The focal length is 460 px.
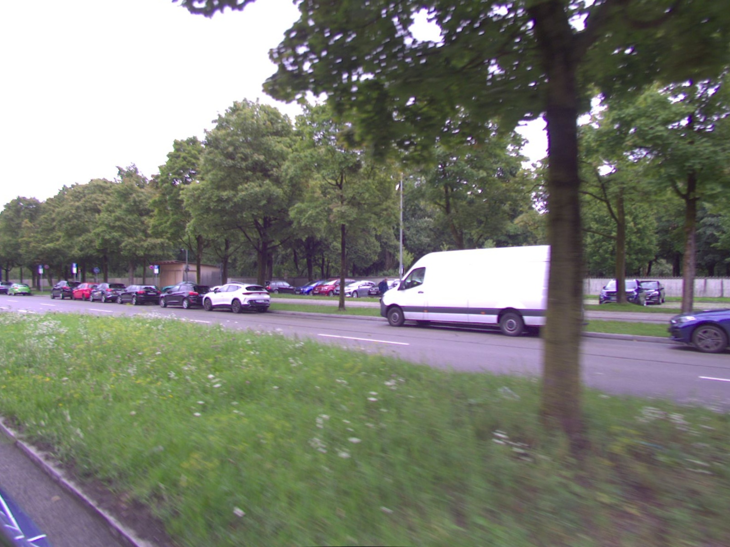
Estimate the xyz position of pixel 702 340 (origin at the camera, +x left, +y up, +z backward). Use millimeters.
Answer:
(-7792, -1507, -10576)

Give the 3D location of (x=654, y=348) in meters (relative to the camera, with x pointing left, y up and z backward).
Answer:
(-7.75, -1.95, -12.26)

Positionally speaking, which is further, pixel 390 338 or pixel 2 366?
pixel 390 338

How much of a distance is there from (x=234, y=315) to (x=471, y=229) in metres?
12.3

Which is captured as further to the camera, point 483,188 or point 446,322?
point 483,188

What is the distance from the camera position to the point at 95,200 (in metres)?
41.3

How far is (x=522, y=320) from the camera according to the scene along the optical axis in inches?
529

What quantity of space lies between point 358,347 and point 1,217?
68.4 meters

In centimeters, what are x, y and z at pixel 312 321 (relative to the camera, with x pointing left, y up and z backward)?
(247, -219, -2125)

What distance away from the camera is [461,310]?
14477 millimetres

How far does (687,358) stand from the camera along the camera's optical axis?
10000 mm

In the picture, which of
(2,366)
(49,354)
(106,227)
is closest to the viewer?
(2,366)

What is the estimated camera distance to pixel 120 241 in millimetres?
35189

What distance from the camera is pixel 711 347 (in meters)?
10.5

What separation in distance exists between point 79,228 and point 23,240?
23501 mm

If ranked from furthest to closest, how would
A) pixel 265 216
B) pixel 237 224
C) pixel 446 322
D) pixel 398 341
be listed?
1. pixel 237 224
2. pixel 265 216
3. pixel 446 322
4. pixel 398 341

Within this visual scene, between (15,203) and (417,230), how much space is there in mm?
53011

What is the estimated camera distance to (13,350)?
6708 millimetres

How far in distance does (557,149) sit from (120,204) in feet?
128

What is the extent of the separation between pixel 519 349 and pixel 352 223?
1042 centimetres

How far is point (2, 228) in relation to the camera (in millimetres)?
58730

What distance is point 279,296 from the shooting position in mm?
41091

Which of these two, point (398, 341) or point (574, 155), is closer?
point (574, 155)
